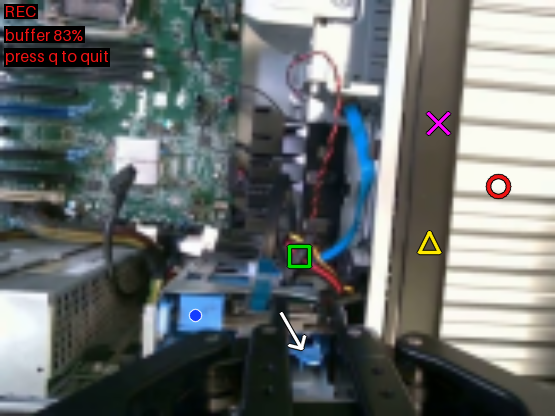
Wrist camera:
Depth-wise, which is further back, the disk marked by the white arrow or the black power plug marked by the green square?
the disk
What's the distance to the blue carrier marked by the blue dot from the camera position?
20.7 centimeters
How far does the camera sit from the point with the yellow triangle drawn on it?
19.3 centimeters
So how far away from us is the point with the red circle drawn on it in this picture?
37.2 centimeters
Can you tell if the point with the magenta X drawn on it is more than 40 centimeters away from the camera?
nope
